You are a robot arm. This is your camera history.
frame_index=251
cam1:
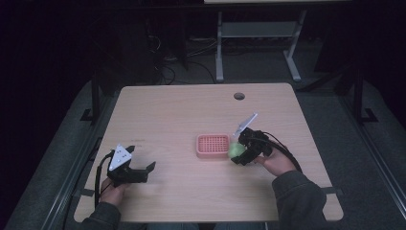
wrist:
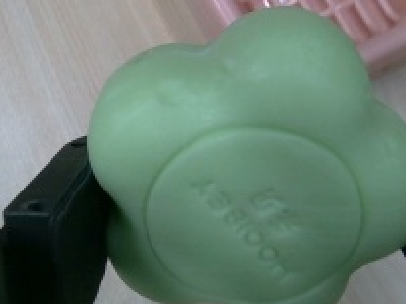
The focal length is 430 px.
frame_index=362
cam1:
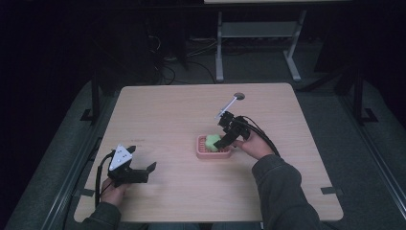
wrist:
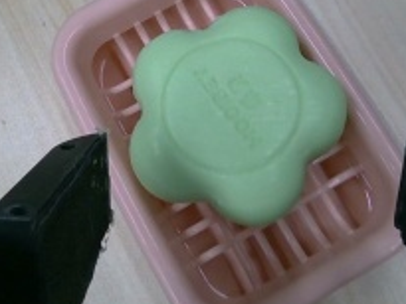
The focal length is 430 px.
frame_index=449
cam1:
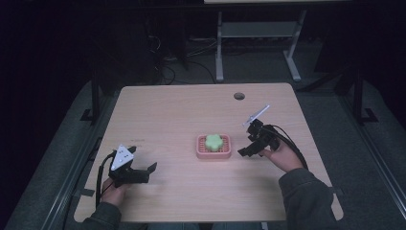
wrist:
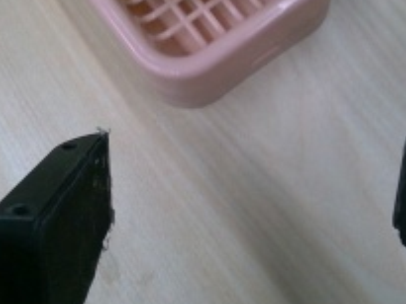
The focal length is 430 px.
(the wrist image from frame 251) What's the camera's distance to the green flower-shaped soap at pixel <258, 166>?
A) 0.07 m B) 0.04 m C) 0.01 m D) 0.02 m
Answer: A
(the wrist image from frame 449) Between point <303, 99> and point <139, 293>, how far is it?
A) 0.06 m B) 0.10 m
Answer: B
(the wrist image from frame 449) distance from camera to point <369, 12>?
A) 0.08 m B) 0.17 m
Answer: B
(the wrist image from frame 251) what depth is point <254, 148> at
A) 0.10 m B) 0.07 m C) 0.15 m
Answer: B
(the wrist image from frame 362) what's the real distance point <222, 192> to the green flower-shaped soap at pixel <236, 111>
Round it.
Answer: 0.02 m.
